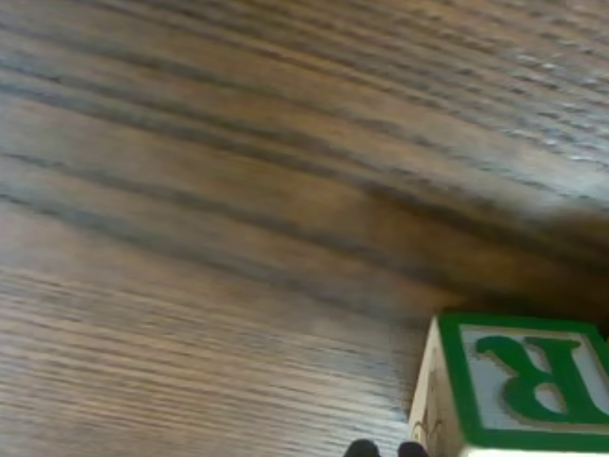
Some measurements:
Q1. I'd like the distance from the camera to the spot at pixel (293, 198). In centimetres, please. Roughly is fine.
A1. It's 10 centimetres away.

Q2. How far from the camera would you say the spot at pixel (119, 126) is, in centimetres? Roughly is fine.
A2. 9 centimetres or so.

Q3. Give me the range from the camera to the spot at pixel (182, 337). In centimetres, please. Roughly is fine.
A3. It's roughly 11 centimetres from the lens.

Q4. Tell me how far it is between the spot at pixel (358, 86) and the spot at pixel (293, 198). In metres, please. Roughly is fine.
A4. Roughly 0.02 metres.

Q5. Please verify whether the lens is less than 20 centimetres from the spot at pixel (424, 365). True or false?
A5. True

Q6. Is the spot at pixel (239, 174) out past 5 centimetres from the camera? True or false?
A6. True

